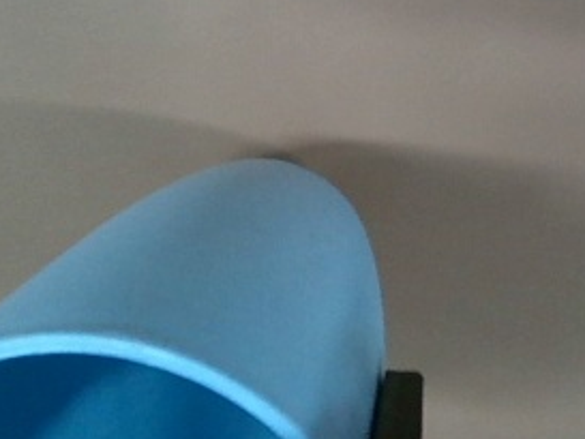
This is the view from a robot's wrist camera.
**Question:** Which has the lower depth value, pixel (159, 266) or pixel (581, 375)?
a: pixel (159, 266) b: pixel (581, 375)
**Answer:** a

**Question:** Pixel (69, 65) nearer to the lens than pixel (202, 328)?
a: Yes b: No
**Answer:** b

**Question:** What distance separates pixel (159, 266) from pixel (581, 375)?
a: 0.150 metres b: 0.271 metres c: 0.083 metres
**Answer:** a

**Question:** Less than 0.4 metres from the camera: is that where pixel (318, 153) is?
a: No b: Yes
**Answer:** b

